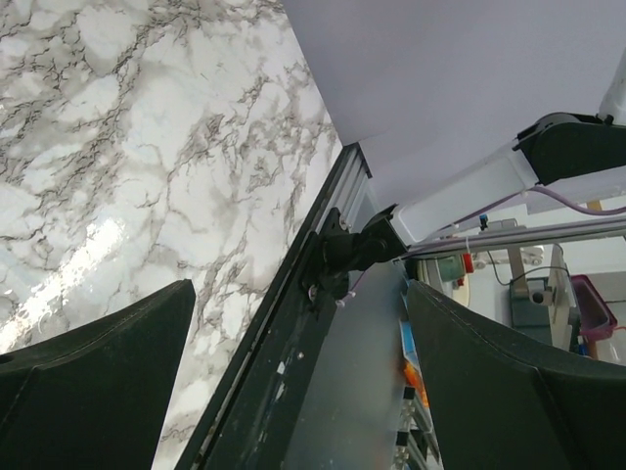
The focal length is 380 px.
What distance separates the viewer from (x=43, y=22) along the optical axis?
11.97 inches

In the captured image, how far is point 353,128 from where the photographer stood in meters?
0.825

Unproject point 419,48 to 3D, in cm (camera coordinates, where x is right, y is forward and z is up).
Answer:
(18.7, 68.7, 34.5)

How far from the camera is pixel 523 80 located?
0.681 m

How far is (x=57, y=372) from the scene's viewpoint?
0.236 feet

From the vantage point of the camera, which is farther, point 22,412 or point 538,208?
point 538,208

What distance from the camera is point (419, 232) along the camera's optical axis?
54.8 cm

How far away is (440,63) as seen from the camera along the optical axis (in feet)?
2.280

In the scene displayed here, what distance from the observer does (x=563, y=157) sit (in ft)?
1.392

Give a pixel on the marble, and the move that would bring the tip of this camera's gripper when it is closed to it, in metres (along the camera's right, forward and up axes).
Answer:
[148, 147], offset (-0.159, 0.228, 0.110)

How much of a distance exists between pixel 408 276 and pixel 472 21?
626mm

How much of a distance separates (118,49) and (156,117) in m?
0.067

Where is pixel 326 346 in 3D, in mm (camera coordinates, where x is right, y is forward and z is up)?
(17, 626, -174)

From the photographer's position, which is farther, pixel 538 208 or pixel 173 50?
pixel 538 208

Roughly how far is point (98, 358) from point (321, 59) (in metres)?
0.757

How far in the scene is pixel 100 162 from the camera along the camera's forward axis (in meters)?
0.331

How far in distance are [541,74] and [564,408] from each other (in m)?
0.776

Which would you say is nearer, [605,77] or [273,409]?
[273,409]
